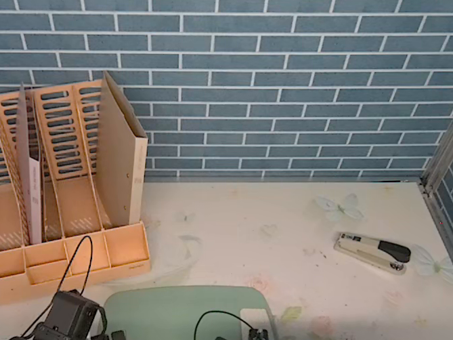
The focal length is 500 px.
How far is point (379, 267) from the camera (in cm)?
107.1
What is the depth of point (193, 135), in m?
1.17
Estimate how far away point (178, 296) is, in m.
1.05
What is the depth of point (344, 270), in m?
1.08
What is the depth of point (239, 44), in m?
0.99
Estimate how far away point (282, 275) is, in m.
1.06
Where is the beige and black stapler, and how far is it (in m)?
(391, 257), 1.051 m
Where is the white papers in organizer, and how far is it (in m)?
(30, 169), 0.861 m
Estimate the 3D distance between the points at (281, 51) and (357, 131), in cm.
30.0
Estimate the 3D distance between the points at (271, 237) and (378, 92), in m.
0.39
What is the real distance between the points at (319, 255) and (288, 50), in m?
0.44
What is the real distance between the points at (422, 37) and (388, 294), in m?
0.52
